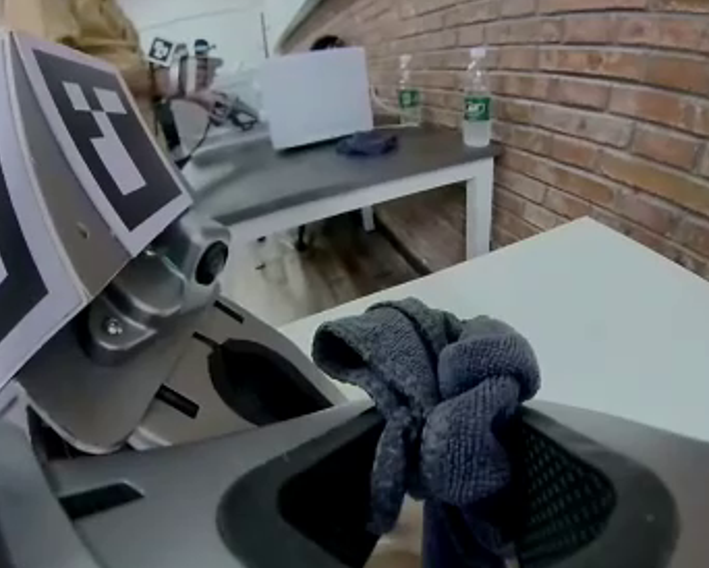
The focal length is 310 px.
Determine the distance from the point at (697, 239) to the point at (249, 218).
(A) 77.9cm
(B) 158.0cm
(A)

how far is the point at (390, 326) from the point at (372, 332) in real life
0.7cm.

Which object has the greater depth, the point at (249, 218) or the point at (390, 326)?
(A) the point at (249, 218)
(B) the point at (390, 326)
(A)

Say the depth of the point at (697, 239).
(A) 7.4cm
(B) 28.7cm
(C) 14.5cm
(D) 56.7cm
(B)

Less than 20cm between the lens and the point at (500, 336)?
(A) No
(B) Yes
(B)

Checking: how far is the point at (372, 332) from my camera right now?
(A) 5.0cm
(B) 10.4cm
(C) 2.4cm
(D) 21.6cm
(B)

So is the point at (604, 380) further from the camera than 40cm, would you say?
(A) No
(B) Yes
(A)

